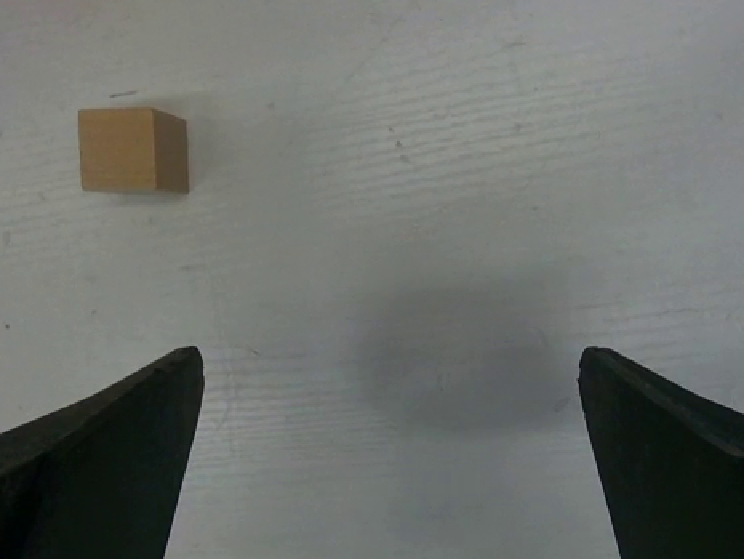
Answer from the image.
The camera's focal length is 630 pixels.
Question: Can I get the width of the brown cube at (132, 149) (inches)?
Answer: 1.3 in

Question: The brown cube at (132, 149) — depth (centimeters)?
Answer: 18.8 cm

